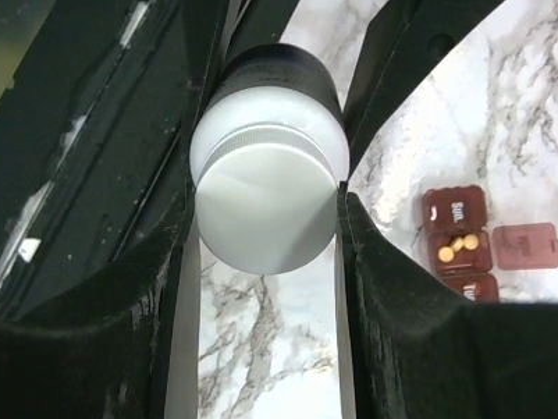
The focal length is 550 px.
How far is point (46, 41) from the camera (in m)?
0.395
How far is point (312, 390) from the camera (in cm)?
35.8
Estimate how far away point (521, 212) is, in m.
0.382
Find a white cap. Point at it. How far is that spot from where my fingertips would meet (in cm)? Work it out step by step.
Where the fingertips would meet: at (273, 207), depth ≈ 14.9 cm
White cap: at (269, 149), depth ≈ 14.0 cm
Ahead = object depth - fingertip depth = 14.0 - 14.9 = -0.9 cm
Right of the fingertips ≈ -0.1 cm
Down from the fingertips ≈ -1.6 cm
Straight-line distance = sqrt(ahead^2 + right^2 + down^2) = sqrt((-0.9)^2 + (-0.1)^2 + (-1.6)^2) = 1.8 cm
